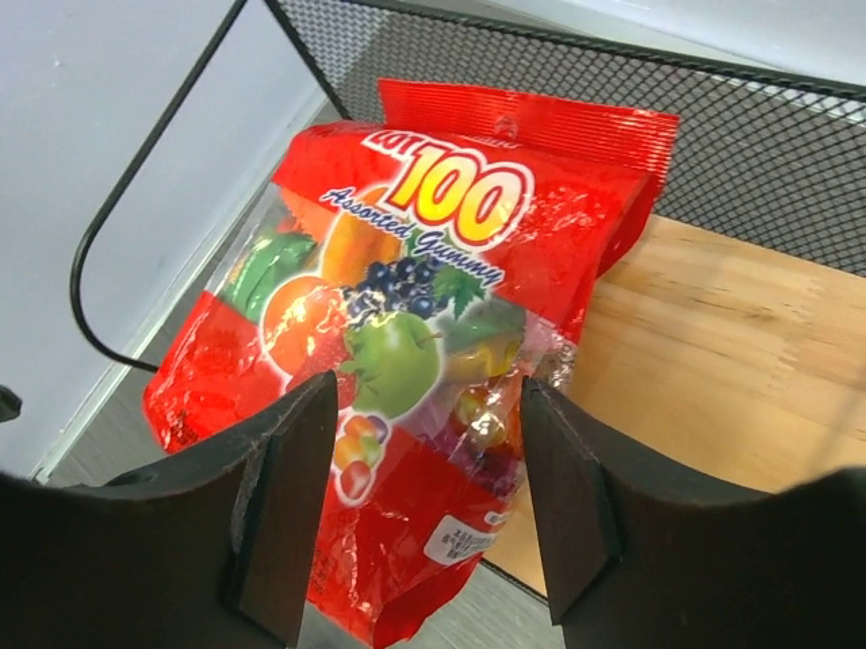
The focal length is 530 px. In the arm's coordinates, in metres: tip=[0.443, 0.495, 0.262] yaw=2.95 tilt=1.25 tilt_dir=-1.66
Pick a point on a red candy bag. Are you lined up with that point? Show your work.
Red candy bag: pixel (443, 237)
Spot straight below the gripper: (437, 396)
Gap right in the picture ≈ 0.003 m
Gap up in the picture ≈ 0.052 m
Picture right, in the arm's axes = (cos(yaw), sin(yaw)) = (cos(2.95), sin(2.95)) = (-0.982, 0.190)
Picture up, in the arm's axes = (-sin(yaw), cos(yaw)) = (-0.190, -0.982)
Move = gap right × picture right + gap up × picture up = 0.003 × (-0.982, 0.190) + 0.052 × (-0.190, -0.982) = (-0.013, -0.050) m
Target = tip + move = (0.443, 0.495) + (-0.013, -0.050) = (0.430, 0.445) m
Distance to move = √((-0.013)² + (-0.050)²) = 0.052 m
Lined up (within 0.02 m)? 0.052 ≥ 0.02, so no
